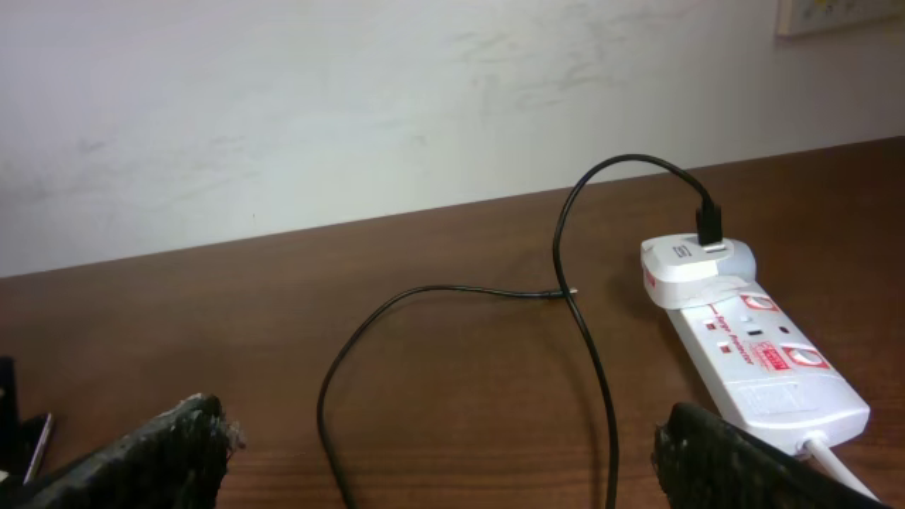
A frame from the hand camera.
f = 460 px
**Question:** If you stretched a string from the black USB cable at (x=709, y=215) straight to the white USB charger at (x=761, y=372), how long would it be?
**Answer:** 11 cm

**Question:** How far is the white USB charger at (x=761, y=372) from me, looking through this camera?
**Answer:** 27 cm

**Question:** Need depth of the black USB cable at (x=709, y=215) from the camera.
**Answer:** 33 cm

